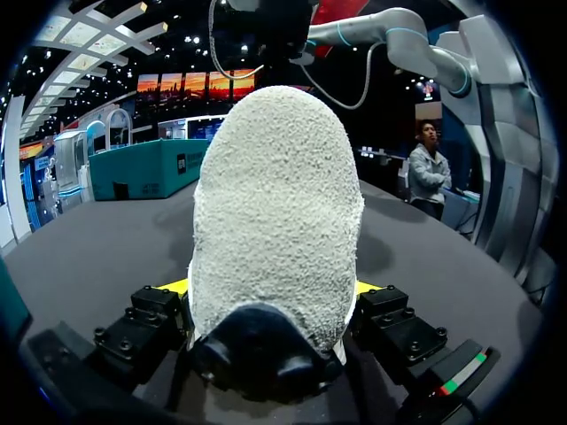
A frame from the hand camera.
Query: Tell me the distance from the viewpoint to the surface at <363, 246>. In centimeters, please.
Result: Depth: 21.9 cm.
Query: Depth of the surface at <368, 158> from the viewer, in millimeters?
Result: It's 2503 mm away.
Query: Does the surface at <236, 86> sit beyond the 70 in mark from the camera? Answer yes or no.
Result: yes
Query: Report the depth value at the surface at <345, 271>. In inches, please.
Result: 2.5 in.
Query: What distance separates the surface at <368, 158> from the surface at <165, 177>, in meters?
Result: My estimate is 2.786 m.
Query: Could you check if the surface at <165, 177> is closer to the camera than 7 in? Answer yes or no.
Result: no
